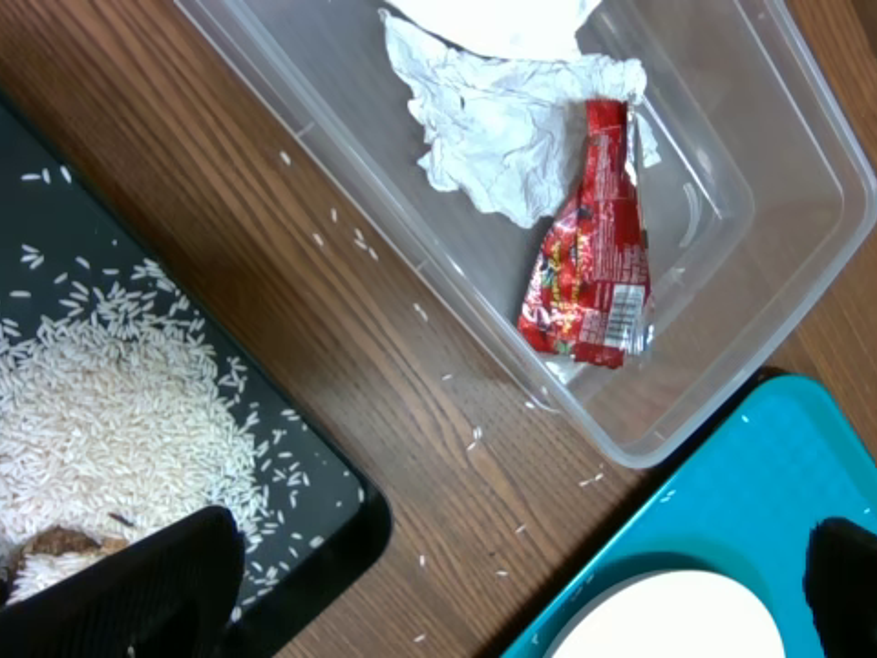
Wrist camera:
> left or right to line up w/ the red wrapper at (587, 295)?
right
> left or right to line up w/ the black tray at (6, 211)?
left
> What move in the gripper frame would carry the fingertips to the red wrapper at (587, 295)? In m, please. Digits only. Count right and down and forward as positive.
[0.03, 0.05, 0.22]
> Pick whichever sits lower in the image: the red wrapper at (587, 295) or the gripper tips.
The gripper tips.
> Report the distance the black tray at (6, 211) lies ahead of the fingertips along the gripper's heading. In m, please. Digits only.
0.17
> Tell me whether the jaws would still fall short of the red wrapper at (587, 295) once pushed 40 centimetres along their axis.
No.
